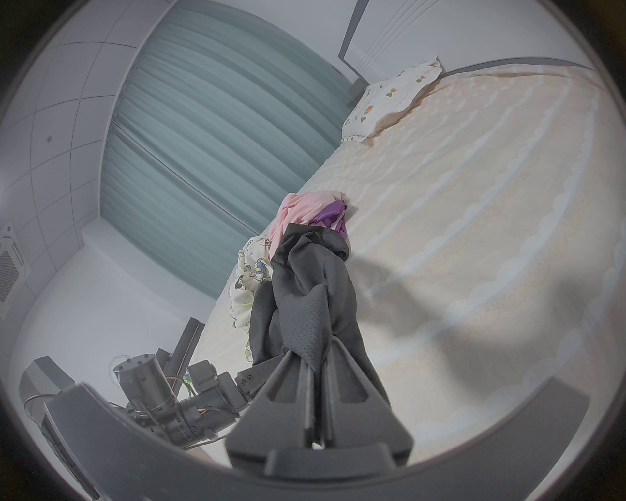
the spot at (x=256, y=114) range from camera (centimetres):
117.5
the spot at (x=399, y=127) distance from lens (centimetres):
41.4
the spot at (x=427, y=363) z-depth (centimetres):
10.4
